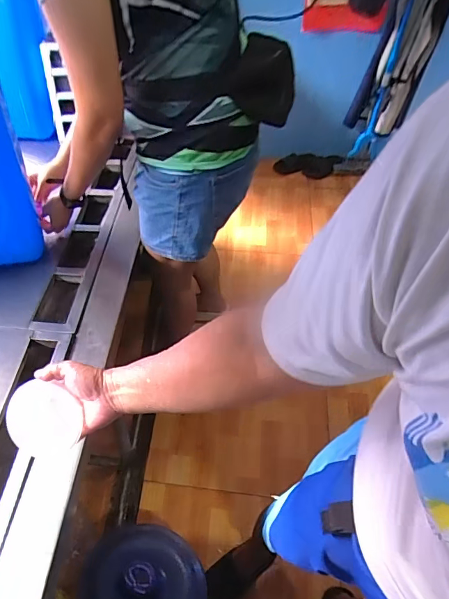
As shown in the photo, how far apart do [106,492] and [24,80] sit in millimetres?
1372

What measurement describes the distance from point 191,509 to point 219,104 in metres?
1.097

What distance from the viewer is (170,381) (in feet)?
1.462

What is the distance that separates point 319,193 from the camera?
2.802 metres

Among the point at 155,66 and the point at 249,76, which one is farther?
the point at 249,76

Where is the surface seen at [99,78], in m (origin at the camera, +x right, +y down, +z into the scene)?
(-0.235, -0.370, 0.812)

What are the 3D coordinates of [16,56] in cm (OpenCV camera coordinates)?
(-66.0, -71.1, 138.2)

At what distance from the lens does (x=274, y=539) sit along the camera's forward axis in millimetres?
742

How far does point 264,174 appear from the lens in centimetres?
284.1

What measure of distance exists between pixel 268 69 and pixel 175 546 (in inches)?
39.04

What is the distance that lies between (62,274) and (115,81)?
42.3 cm

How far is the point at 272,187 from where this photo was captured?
2824 mm

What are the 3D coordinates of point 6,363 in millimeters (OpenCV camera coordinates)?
(-456, 139, 783)

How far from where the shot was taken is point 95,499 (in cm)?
124.2

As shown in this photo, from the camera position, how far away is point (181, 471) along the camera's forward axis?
131.1cm

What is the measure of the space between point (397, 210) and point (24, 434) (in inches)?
20.90

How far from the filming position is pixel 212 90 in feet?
2.724

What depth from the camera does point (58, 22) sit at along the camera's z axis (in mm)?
694

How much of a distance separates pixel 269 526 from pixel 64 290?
0.725 m
